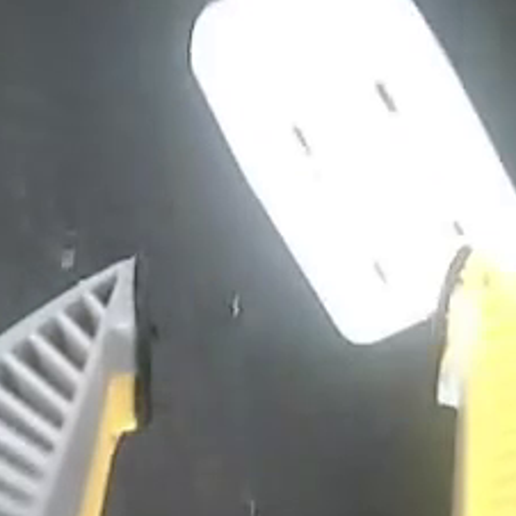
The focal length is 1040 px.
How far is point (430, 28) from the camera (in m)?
0.150
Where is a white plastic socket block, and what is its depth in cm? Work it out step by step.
Pixel: (334, 92)
Endpoints: (243, 168), (449, 63)
Span in the image = √((449 − 243)² + (168 − 63)²) = 231 px
Real span ≈ 3.4 cm
Distance = focal length × real span ÷ span in the image = 1040 × 3.4 ÷ 231 = 15.3 cm
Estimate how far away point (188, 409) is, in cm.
17.2
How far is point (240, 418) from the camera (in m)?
0.173
